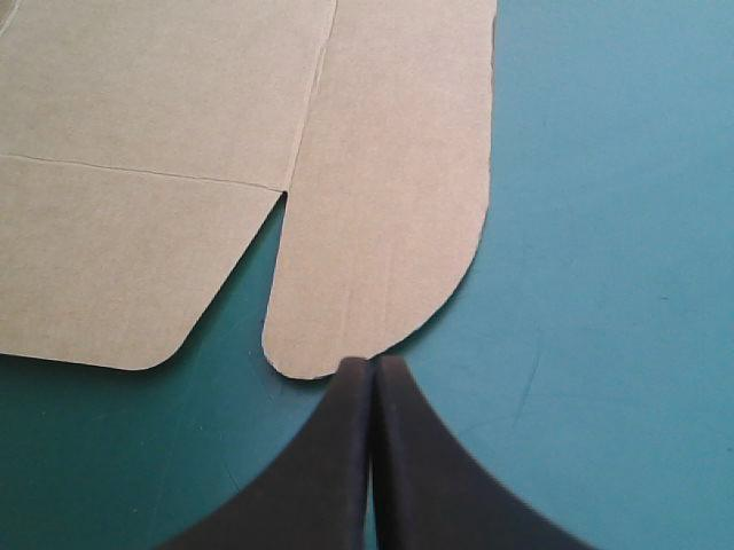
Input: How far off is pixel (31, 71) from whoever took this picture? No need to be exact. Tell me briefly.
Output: Depth: 334 mm.
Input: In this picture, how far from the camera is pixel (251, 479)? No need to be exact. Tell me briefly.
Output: About 223 mm.
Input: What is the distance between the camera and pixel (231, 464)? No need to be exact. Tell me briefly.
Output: Maybe 226 mm.
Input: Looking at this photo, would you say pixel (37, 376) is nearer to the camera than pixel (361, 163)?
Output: yes
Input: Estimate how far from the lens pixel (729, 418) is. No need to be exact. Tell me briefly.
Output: Maybe 225 mm.
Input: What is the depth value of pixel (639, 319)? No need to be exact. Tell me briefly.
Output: Maybe 246 mm.
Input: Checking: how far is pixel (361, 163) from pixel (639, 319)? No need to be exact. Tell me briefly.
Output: Close to 148 mm.
